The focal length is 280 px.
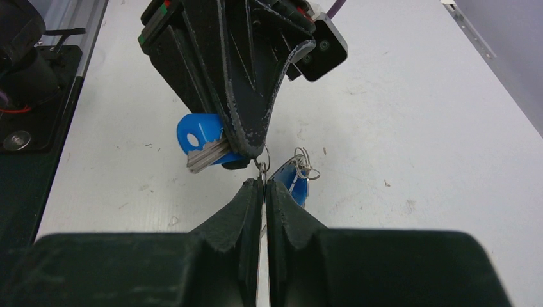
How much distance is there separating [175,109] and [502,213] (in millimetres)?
467

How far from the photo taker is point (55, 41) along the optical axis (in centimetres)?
45.2

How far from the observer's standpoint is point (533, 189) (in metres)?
0.381

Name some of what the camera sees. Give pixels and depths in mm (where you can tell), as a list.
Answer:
- thin wire split ring [264, 162]
- blue-tagged key [200, 135]: 104 mm

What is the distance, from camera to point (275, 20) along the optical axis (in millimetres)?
155

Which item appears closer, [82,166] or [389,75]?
[82,166]

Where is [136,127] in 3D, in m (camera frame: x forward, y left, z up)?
(0.382, 0.183, 0.035)

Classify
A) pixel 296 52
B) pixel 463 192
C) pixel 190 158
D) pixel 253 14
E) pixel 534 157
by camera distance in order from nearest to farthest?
pixel 190 158 → pixel 253 14 → pixel 296 52 → pixel 463 192 → pixel 534 157

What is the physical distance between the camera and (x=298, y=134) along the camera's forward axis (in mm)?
398

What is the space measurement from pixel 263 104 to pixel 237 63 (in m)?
0.022

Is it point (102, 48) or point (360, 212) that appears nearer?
point (360, 212)

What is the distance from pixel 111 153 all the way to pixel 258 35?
293 mm

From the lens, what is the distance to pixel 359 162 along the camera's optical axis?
0.381 metres

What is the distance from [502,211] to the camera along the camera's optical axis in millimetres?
360

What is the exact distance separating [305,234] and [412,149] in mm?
379

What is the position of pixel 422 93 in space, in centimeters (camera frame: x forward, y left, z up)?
(46.3, -25.7, 10.1)

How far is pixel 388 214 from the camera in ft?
1.130

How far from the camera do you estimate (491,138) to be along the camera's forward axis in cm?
42.4
